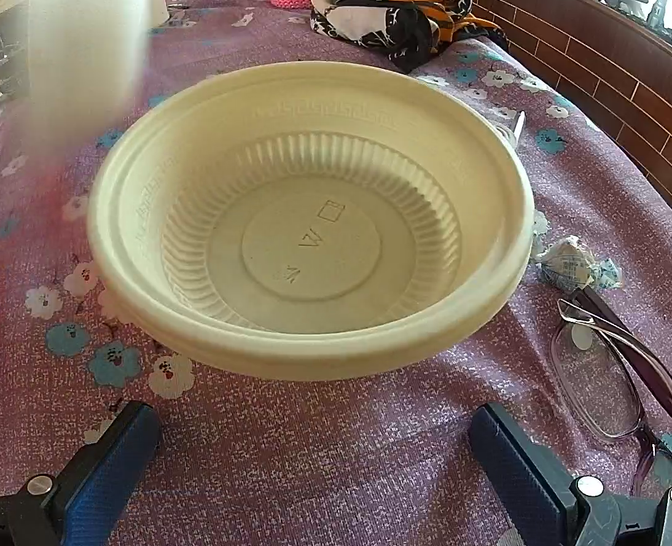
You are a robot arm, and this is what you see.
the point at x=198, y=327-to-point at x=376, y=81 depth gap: 8.2 centimetres
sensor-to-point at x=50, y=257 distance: 14.5 centimetres
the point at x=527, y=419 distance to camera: 11.1 centimetres
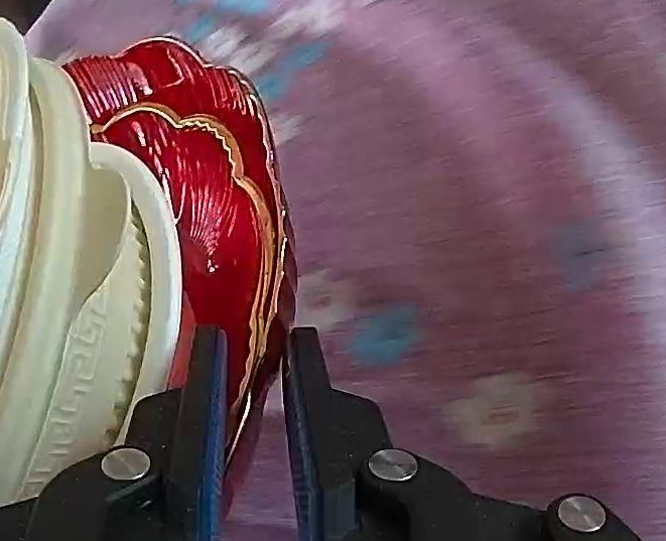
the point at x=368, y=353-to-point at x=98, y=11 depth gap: 21.5 centimetres
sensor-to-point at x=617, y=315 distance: 16.0 centimetres
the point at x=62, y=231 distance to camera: 9.3 centimetres
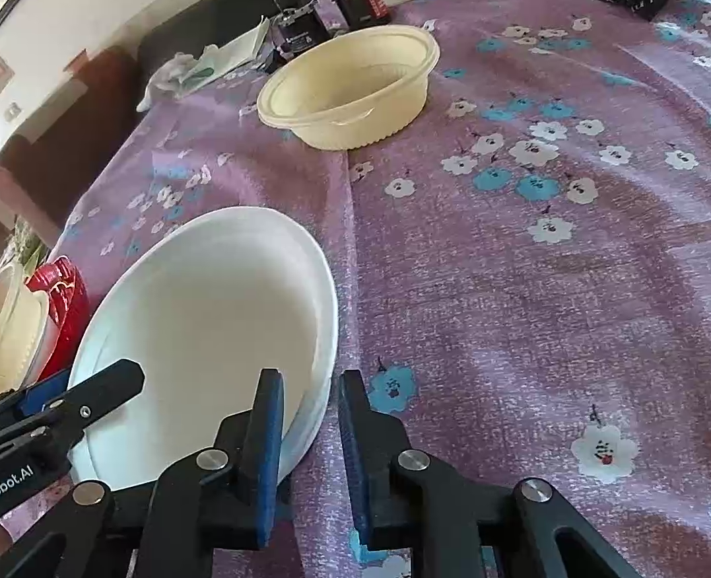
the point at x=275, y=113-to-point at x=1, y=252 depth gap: 211.1 centimetres
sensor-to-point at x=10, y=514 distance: 18.9 centimetres
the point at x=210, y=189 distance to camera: 34.5 centimetres
